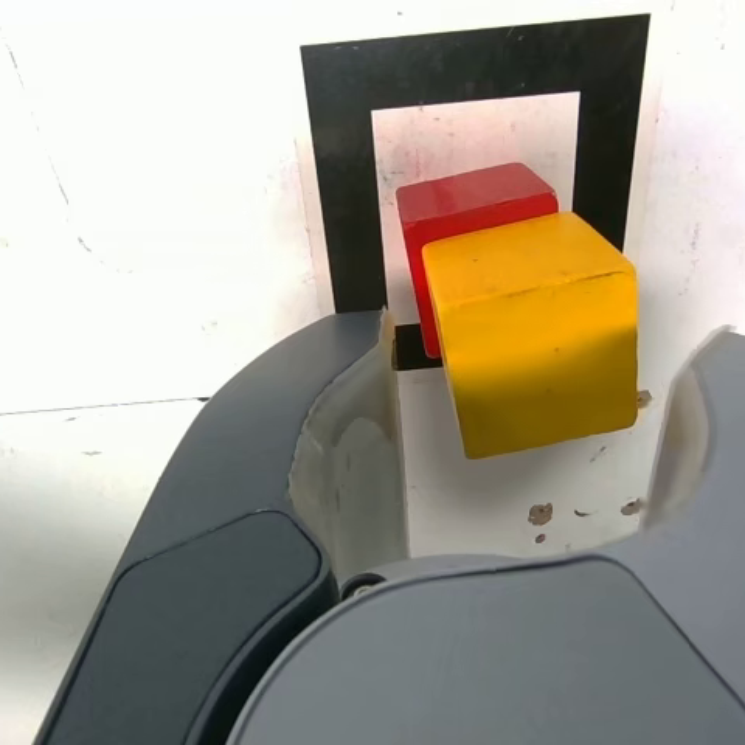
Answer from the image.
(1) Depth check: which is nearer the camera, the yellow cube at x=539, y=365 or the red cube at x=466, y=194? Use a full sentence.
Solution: Measured from the camera, the closer of the yellow cube at x=539, y=365 and the red cube at x=466, y=194 is the yellow cube.
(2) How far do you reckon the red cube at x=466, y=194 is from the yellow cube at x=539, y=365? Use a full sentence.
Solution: The distance of the red cube at x=466, y=194 from the yellow cube at x=539, y=365 is about 6.0 centimeters.
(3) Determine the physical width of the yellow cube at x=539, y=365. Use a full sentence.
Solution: The yellow cube at x=539, y=365 has a width of 4.1 centimeters.
